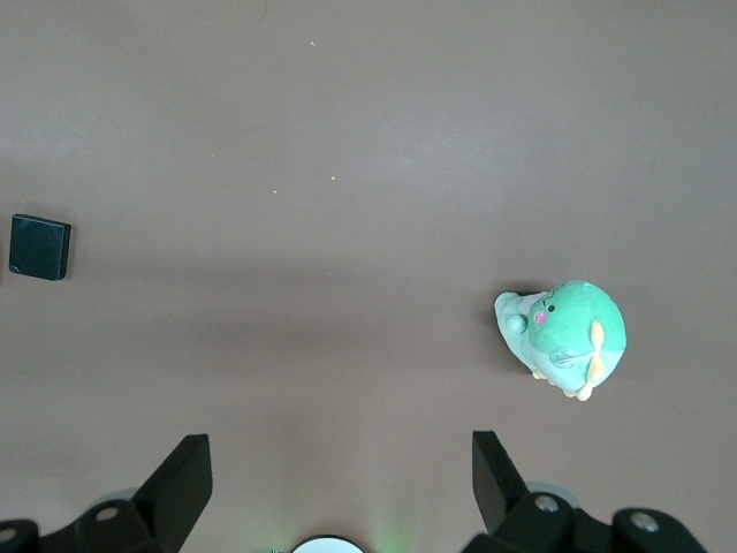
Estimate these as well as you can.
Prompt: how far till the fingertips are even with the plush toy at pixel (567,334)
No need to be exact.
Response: ~31 cm

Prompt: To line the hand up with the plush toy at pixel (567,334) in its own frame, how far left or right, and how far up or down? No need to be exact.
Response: right: 22 cm; down: 4 cm

